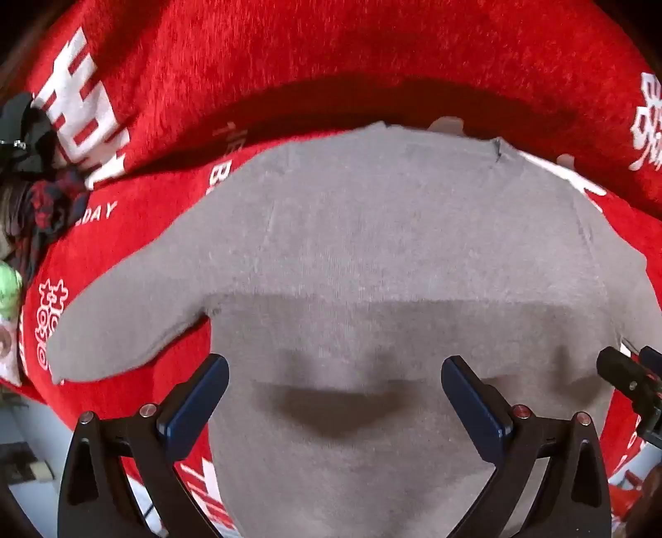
[request] The spot at pixel [417, 128] vs the spot at pixel [257, 358], which is nearer the lens?
[reply] the spot at pixel [257, 358]
[request] Estimate how far from the lens the spot at pixel [147, 114] is. Report lengths in cm.
[reply] Around 19.2 centimeters.
[request] How far is the spot at pixel [215, 284] located from the spot at pixel [194, 252]? Report lengths in cm.
[reply] The distance is about 4.9 centimeters.
[request] How far back from the lens is the spot at pixel [508, 385]? Report lengths in cm.
[reply] The spot at pixel [508, 385] sits about 13.8 centimeters away.
[request] The spot at pixel [541, 210] is how far from the camera? Report lengths in cm.
[reply] Depth: 16.8 centimeters.
[request] Calculate the distance from the spot at pixel [541, 210] to the spot at pixel [508, 385]. Report lengths in cm.
[reply] It's about 15.6 centimeters.
